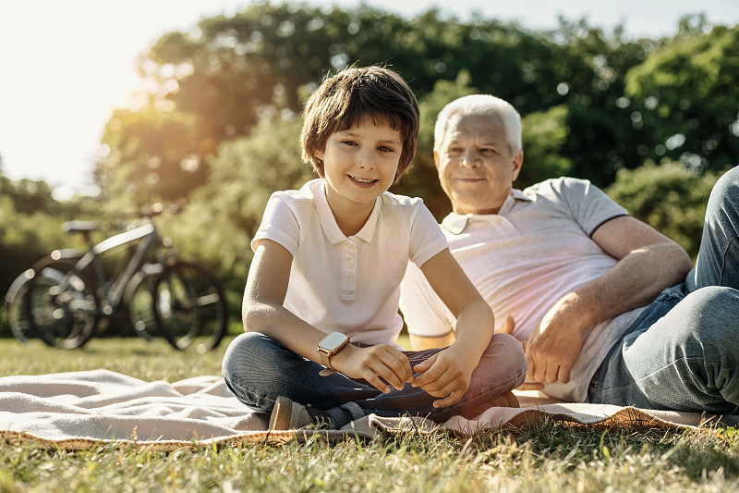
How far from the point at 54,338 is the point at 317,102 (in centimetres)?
664

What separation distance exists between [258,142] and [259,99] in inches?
439

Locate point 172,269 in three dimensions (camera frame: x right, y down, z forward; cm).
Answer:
(-218, 26, 730)

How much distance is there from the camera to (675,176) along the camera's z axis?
13898 mm

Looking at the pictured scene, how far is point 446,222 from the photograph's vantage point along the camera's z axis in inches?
123

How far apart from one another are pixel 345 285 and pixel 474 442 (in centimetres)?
81

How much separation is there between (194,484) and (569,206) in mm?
2222

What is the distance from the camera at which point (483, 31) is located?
76.5 ft

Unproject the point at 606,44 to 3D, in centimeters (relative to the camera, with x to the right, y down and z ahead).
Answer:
(883, -751, 2456)

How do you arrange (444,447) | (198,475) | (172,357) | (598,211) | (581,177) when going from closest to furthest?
(198,475) → (444,447) → (598,211) → (172,357) → (581,177)

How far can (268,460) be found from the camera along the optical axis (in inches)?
66.0

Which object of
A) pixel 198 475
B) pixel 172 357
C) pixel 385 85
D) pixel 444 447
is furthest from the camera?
pixel 172 357

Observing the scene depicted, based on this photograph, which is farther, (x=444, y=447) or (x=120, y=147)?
(x=120, y=147)

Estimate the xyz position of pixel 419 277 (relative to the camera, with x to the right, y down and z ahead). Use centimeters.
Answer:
(22, 14, 290)

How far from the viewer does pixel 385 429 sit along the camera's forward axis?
1973 millimetres

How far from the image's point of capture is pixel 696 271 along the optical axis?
2582 mm

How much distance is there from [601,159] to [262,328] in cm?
2242

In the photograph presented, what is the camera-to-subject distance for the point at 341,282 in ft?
8.14

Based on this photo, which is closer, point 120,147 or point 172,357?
point 172,357

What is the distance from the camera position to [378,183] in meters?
2.38

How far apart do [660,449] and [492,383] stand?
1.98 feet

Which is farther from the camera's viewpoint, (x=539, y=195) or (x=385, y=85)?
(x=539, y=195)

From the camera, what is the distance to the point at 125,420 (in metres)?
2.08
